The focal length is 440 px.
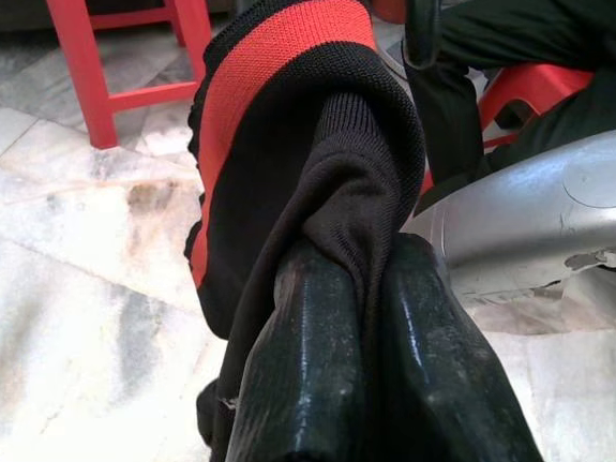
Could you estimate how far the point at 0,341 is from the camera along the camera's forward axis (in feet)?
2.55

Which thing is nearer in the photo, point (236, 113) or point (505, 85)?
point (236, 113)

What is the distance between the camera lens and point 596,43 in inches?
25.63

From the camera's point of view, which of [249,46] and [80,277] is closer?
[249,46]

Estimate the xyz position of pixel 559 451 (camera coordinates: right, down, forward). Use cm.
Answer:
(44.8, 39.3, 74.7)

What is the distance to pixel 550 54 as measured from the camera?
0.69m

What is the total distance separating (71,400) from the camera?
0.74m

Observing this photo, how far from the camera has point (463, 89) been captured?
2.481 ft

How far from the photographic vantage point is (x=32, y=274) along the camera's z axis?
85.0 cm

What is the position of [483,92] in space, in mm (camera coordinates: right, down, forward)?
(345, -272, 833)

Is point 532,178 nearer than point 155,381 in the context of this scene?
Yes

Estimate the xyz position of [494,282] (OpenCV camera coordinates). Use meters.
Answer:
(0.132, 0.037, 0.300)

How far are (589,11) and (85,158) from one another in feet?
3.40

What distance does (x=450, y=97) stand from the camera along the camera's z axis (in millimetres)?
761

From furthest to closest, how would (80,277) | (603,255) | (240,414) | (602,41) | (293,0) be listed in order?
(80,277)
(602,41)
(603,255)
(293,0)
(240,414)

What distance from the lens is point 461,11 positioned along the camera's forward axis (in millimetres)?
719

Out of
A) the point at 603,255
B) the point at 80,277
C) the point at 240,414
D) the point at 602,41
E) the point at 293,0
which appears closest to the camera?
the point at 240,414

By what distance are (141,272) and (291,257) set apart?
2.893 ft

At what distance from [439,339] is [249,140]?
0.263 ft

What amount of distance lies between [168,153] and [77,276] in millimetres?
362

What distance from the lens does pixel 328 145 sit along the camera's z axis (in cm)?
8.4

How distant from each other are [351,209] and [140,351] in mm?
823

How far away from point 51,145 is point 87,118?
0.12m
